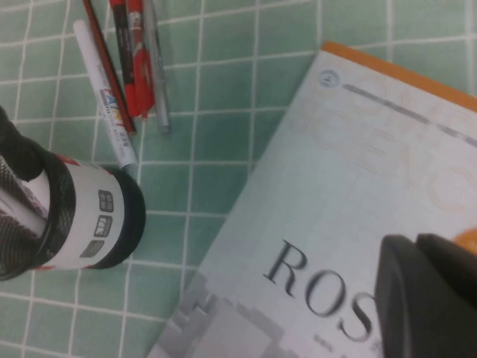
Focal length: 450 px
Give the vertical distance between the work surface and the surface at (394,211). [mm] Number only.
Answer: 15
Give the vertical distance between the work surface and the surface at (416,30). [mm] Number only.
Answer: 0
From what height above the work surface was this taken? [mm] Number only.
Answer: 298
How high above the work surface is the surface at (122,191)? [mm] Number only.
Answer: 24
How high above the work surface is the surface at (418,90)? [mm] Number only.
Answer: 16
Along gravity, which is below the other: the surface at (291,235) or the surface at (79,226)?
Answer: surface at (291,235)
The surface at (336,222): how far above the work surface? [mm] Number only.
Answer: 15
